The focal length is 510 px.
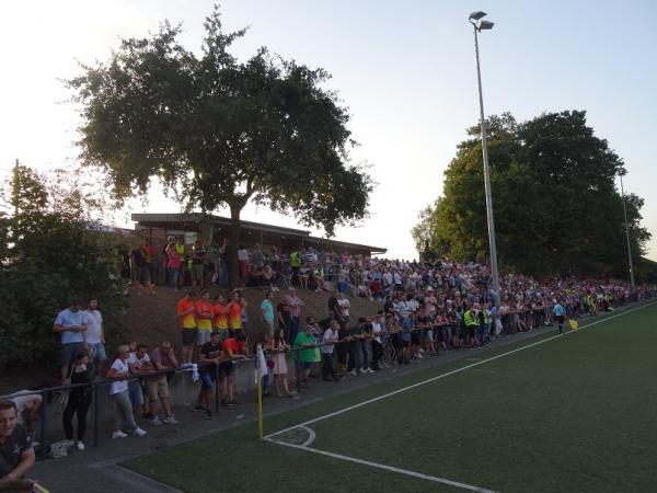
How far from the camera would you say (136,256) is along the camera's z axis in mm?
16641

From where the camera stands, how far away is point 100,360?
35.9ft

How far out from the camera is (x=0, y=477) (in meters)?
4.07

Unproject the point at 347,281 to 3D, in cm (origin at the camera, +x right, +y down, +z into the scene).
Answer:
(89, 160, 2375)

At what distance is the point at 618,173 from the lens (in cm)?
5338

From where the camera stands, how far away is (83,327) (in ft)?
32.9

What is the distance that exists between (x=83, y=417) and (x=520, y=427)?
754 centimetres

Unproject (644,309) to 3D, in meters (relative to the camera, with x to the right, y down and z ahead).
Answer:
(27.01, 5.38, 43.84)

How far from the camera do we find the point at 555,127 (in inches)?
1970

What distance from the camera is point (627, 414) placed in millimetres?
9500

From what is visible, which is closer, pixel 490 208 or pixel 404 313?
pixel 404 313

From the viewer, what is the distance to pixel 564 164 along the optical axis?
49562mm

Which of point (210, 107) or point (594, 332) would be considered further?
point (594, 332)

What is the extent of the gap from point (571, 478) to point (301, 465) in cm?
359

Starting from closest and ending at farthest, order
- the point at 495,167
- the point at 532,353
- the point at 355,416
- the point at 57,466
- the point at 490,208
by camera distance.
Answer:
the point at 57,466 → the point at 355,416 → the point at 532,353 → the point at 490,208 → the point at 495,167

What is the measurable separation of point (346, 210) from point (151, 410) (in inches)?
460

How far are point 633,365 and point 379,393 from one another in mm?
8171

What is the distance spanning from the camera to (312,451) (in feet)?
26.4

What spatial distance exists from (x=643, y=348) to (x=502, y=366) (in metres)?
6.67

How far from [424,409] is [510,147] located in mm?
42248

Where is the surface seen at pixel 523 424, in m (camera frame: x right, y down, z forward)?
(3.45, 3.14, 9.04)

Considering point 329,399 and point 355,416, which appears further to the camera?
point 329,399

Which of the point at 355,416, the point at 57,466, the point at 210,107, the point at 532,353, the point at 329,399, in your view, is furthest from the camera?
the point at 532,353
